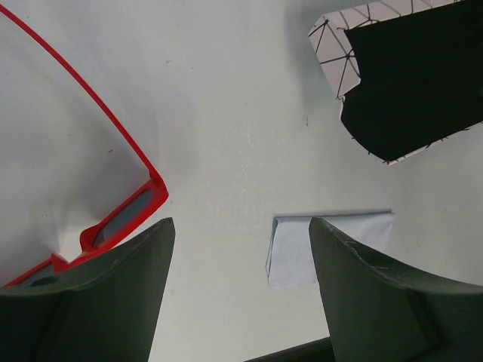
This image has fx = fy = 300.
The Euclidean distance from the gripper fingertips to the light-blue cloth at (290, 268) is 15.2 centimetres.
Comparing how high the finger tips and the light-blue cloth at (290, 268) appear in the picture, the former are higher.
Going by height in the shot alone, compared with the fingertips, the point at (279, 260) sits lower.
